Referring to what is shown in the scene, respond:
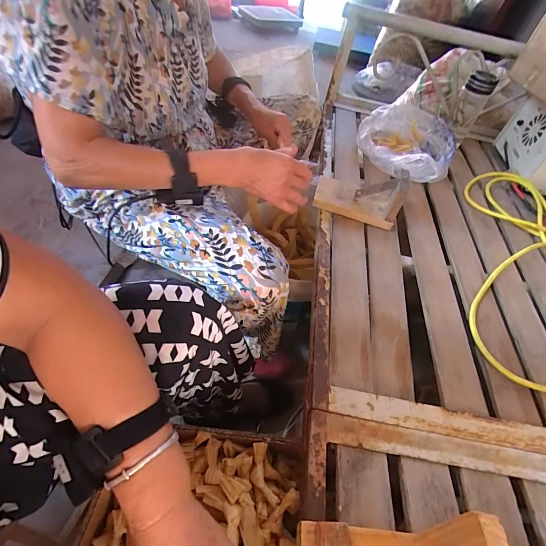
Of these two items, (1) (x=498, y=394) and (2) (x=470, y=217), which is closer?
(1) (x=498, y=394)

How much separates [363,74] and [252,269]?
1.55 metres

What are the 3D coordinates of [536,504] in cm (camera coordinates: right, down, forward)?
(29.3, 25.7, 36.7)

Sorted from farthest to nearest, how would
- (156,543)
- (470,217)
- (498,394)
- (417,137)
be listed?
(417,137)
(470,217)
(498,394)
(156,543)

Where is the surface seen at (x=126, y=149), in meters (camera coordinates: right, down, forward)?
(-0.183, -0.154, 0.412)

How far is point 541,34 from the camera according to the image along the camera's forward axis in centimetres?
74.1

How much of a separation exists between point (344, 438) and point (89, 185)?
0.44m

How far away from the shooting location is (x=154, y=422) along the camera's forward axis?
0.29m

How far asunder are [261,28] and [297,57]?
4.618 ft

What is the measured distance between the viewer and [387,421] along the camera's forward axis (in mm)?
404

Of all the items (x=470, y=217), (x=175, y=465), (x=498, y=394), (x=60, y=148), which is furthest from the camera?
(x=470, y=217)

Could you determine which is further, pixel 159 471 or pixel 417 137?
pixel 417 137

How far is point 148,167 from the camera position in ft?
1.39

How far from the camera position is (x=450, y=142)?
82.8cm

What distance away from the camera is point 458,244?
2.136ft

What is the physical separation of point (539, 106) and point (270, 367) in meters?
0.89

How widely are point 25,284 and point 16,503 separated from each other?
10.63 inches

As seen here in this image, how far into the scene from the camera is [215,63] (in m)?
0.71

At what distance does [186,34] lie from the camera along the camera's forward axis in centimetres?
49.0

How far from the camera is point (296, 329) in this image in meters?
0.85

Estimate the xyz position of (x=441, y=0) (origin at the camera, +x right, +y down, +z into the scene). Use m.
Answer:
(0.856, -1.384, 1.680)

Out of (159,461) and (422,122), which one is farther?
(422,122)

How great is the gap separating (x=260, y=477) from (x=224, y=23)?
2.58m
